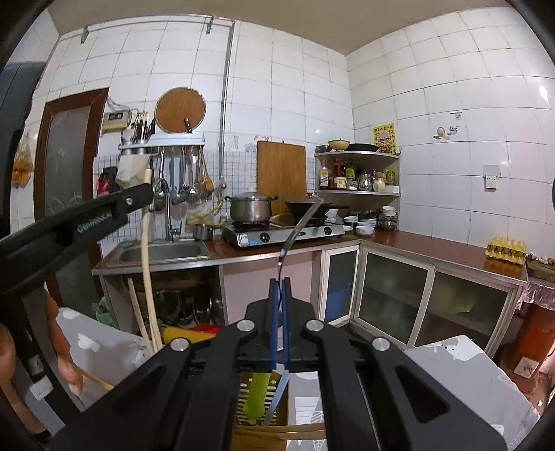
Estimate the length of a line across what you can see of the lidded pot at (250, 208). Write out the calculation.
True size ~ 17.3 cm
Edge pixels: (251, 192), (251, 222)
Apparent size = 222 - 192 = 30 px
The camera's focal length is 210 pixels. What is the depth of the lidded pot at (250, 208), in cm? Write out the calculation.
Distance = focal length * true size / apparent size = 210 * 17.3 / 30 = 121.1 cm
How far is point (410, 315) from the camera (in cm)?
101.7
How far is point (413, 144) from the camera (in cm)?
141.0
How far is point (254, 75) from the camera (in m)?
1.431
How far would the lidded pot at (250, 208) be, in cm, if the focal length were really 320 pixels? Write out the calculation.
Distance = focal length * true size / apparent size = 320 * 17.3 / 30 = 184.5 cm
